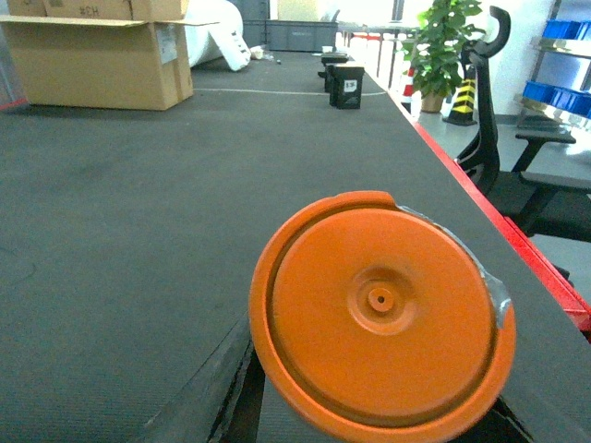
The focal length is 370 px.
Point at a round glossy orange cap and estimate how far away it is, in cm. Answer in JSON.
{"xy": [380, 341], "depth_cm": 6.6}
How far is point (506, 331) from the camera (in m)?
0.065
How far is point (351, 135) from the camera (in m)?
0.993
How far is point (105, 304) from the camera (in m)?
0.414
